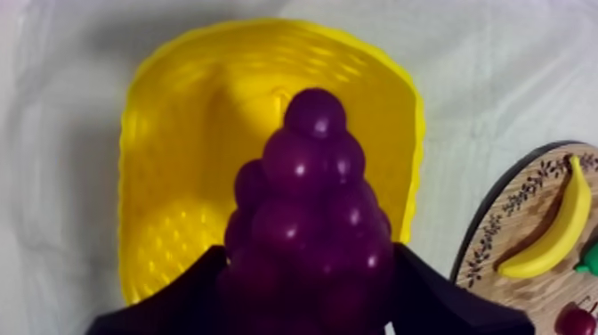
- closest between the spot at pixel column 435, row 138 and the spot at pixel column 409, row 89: the spot at pixel column 409, row 89
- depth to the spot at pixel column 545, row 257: 291 millimetres
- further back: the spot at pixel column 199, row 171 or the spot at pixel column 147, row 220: the spot at pixel column 199, row 171
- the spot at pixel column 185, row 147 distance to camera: 276 millimetres
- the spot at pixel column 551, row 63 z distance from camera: 302 millimetres
